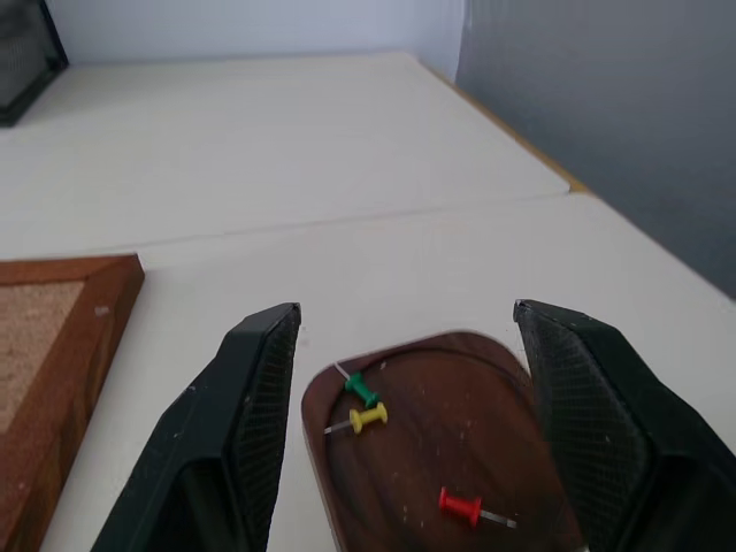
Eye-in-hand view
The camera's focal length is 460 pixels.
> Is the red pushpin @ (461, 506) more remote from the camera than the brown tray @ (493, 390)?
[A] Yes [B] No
B
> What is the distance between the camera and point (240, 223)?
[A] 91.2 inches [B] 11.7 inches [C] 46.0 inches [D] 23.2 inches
B
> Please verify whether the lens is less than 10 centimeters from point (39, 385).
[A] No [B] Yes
A
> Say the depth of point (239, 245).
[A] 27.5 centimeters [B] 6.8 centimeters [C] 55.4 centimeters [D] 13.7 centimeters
A
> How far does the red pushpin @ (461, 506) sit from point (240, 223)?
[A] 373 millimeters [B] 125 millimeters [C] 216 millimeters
C
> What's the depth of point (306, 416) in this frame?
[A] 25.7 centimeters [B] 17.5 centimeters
B
